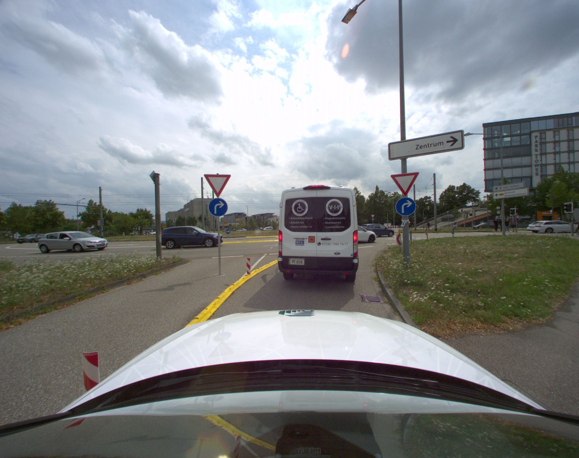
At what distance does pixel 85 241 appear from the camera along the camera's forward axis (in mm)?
15376

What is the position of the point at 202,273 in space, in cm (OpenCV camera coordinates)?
(-296, 148, 703)

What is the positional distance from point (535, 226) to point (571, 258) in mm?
26514

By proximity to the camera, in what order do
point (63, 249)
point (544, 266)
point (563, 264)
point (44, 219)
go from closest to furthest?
point (544, 266) < point (563, 264) < point (63, 249) < point (44, 219)

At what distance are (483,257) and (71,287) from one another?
494 inches

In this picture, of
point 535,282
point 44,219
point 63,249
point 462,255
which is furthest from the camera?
point 44,219

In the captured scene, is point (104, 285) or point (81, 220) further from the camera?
point (81, 220)

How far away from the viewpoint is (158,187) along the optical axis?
361 inches

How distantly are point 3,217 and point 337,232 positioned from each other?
6499cm

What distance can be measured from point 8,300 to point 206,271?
156 inches

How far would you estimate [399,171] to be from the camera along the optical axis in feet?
24.1

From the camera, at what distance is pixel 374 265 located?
7.98 m

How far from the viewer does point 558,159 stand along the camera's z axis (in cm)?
5763

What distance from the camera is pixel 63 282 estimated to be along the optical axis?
16.4 feet

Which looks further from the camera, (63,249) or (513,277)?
(63,249)

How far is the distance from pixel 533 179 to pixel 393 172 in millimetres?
80976

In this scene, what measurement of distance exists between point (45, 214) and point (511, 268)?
257ft

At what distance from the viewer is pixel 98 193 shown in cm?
3615

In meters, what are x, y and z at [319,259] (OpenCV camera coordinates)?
(0.61, 0.76, 5.16)

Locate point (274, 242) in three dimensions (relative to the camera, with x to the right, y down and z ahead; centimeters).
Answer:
(-160, 126, 1840)

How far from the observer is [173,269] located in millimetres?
7957

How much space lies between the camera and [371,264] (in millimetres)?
8292
